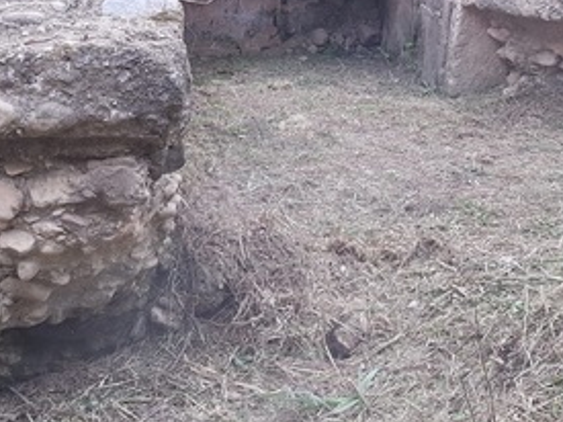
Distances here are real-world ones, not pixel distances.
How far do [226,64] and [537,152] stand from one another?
10.2ft

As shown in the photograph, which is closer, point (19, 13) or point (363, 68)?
point (19, 13)

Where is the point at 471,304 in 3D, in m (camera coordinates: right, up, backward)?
(0.83, -0.41, -4.59)

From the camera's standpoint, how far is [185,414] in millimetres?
4215

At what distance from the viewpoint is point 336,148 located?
6.44 metres

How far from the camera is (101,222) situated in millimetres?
3947

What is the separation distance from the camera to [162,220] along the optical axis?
4504mm

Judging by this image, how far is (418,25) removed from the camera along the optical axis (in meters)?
8.41

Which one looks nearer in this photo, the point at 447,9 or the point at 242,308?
the point at 242,308

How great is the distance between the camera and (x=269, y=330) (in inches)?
183

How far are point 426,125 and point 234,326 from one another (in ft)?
9.00

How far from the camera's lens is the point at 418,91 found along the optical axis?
7.87 meters

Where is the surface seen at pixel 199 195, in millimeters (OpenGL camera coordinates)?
(-436, 82, -5390)

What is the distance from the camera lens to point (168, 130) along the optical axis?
3921 millimetres

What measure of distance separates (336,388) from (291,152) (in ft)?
7.66

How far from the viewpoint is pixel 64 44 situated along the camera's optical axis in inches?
146

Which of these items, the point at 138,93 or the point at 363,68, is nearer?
the point at 138,93

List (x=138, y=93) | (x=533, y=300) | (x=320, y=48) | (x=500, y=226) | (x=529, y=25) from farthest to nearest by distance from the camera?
1. (x=320, y=48)
2. (x=529, y=25)
3. (x=500, y=226)
4. (x=533, y=300)
5. (x=138, y=93)

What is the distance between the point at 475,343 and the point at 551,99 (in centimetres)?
355

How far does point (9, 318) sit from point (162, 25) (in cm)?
138

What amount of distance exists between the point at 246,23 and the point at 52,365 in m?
5.52

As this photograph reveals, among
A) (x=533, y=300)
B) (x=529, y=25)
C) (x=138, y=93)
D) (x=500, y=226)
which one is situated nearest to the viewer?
(x=138, y=93)

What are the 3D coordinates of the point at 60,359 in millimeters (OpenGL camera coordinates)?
(-1013, -682, -4584)
